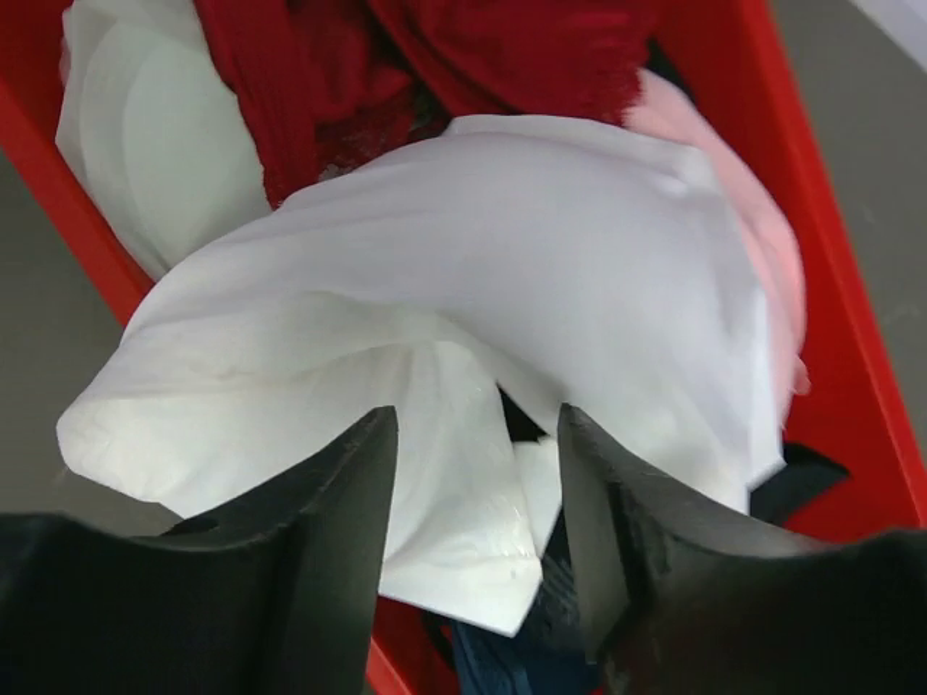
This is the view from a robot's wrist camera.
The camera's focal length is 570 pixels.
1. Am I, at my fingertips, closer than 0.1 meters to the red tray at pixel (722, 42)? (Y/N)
N.
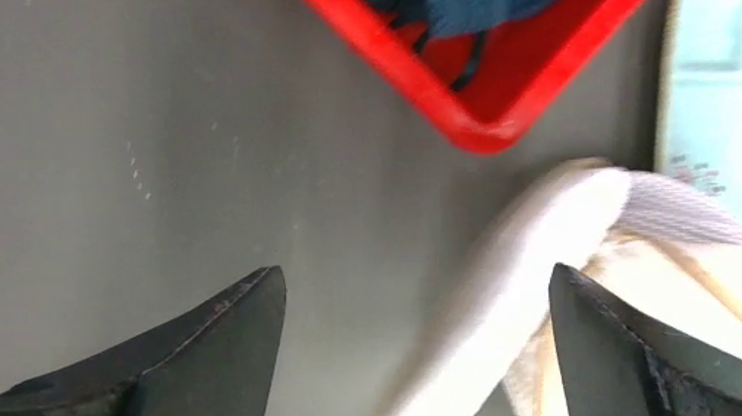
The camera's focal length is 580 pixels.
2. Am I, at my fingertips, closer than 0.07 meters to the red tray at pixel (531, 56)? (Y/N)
N.
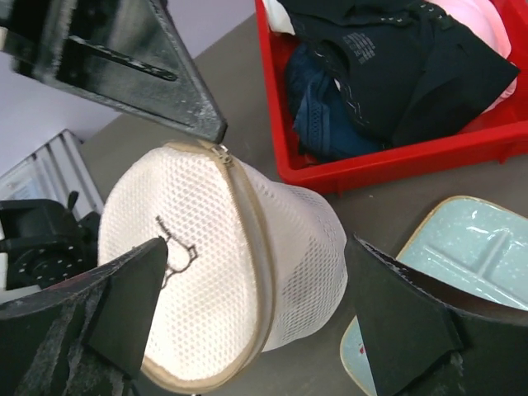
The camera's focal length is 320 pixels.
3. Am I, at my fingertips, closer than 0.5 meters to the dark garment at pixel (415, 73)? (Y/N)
Y.
